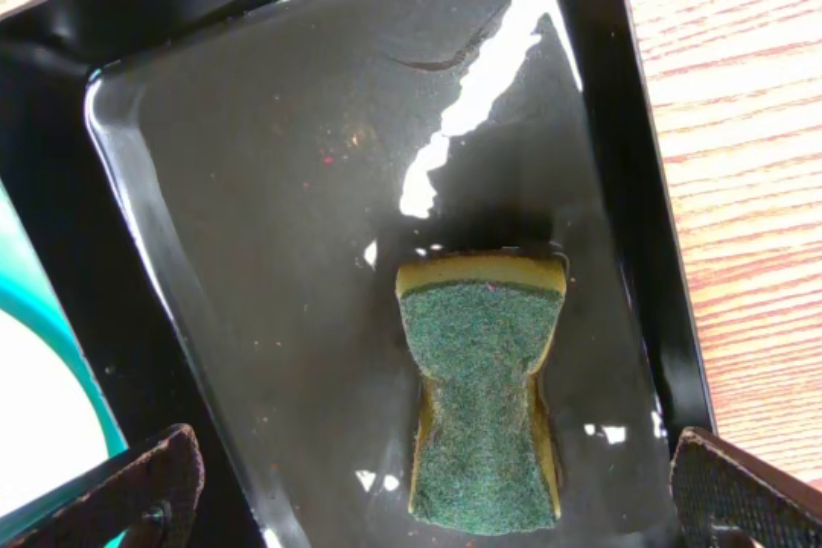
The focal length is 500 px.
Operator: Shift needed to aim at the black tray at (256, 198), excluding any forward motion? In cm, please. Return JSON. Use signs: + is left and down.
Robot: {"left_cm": 6.6, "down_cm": -2.0}
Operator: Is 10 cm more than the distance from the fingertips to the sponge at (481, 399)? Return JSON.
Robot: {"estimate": true}
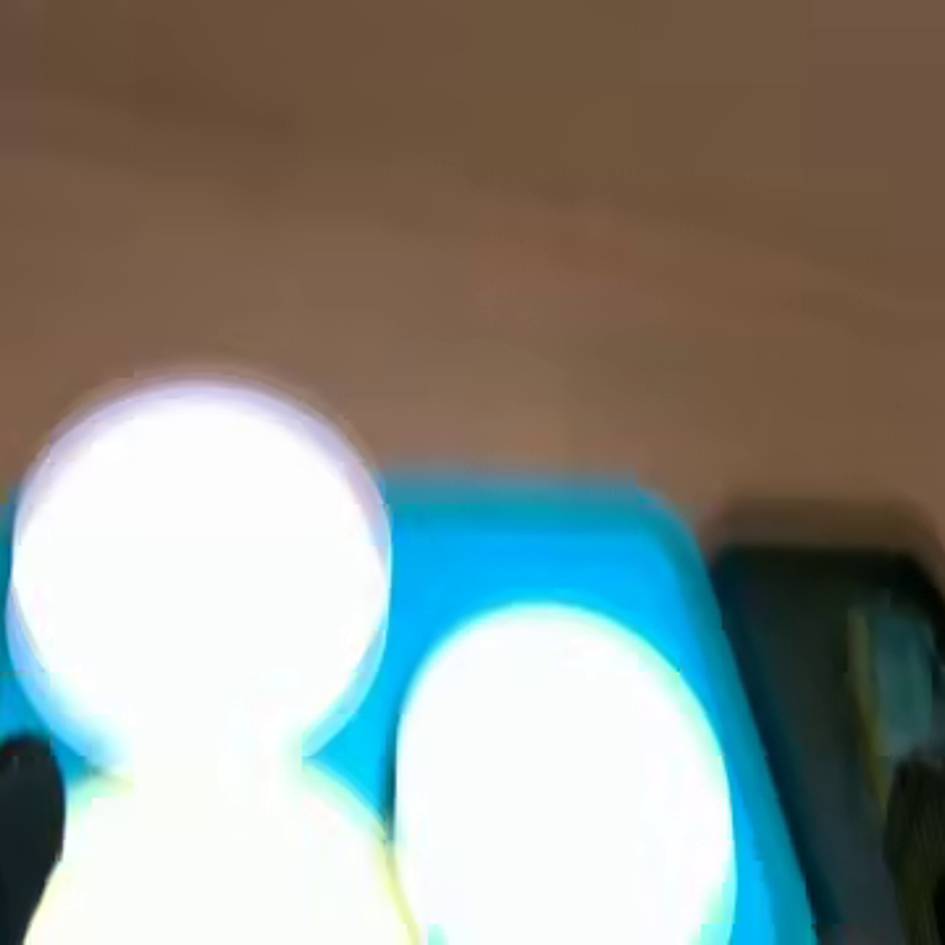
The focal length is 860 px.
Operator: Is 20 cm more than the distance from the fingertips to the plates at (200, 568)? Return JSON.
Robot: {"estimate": false}
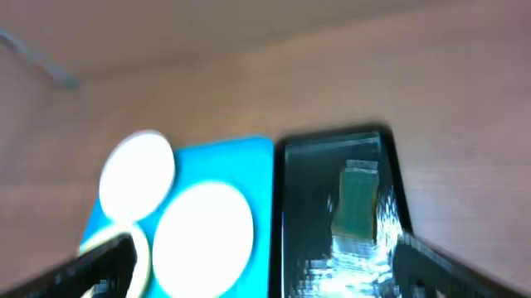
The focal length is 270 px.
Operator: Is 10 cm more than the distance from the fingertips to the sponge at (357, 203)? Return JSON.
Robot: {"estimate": false}
